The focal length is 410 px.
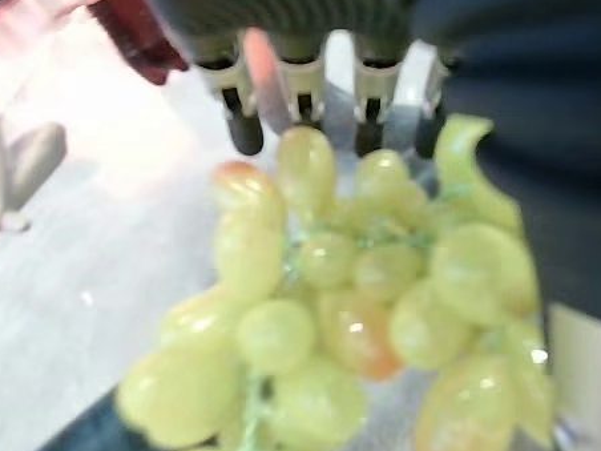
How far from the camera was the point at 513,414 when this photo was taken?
0.105m

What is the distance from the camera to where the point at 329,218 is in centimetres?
14.1

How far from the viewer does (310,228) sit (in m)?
0.139

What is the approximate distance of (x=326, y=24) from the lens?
86 mm

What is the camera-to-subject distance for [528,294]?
4.25 inches

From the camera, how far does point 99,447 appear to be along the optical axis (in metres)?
0.186

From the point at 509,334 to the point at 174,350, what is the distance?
97 mm

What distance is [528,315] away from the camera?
0.355ft

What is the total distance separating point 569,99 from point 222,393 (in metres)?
0.112

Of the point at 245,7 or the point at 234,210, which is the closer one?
the point at 245,7

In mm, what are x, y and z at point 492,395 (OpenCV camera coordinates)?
(51, 46, 104)

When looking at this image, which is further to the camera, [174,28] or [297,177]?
[297,177]

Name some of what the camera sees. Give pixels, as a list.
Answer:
- grapes [331,331]

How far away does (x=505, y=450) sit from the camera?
0.337 ft

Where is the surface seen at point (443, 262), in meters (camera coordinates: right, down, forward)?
(0.042, 0.011, 0.117)

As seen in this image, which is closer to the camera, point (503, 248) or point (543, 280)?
point (543, 280)

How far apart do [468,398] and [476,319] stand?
22 mm

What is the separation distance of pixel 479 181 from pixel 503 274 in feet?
0.119
